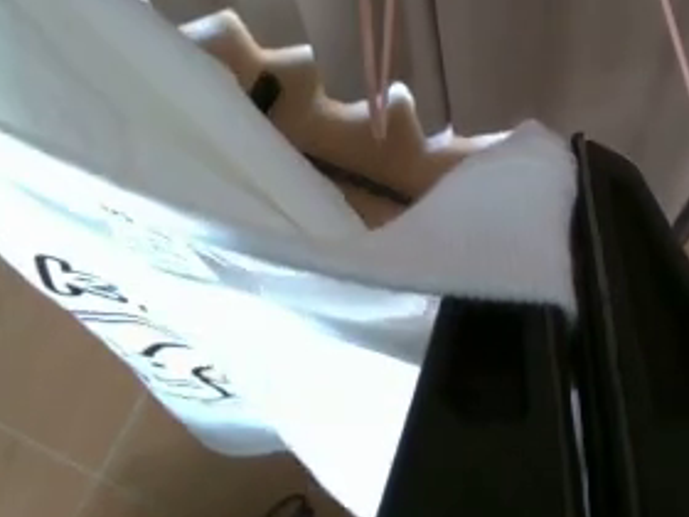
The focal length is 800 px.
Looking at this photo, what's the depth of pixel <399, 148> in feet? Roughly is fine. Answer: 5
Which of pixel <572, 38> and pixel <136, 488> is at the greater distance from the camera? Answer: pixel <136, 488>
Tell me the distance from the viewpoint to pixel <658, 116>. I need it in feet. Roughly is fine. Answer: 4
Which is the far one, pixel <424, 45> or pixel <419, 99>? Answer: pixel <419, 99>
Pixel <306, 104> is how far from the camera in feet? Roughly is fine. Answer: 5
